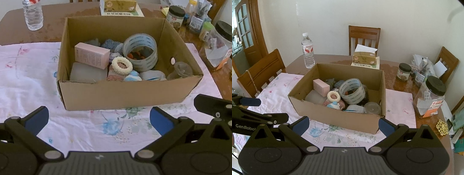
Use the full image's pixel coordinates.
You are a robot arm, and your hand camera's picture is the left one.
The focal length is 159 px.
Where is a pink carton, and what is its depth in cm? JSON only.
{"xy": [91, 55], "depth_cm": 35.5}
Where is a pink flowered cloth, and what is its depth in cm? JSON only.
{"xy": [16, 80], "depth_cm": 37.5}
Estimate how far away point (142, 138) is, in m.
0.298
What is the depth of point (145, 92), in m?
0.288
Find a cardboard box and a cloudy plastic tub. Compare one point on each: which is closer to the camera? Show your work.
Cardboard box: pixel (122, 95), depth ≈ 28.8 cm
Cloudy plastic tub: pixel (88, 73), depth ≈ 35.7 cm
Comparison: 28.8 < 35.7
Answer: cardboard box
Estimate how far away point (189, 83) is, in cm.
28.6
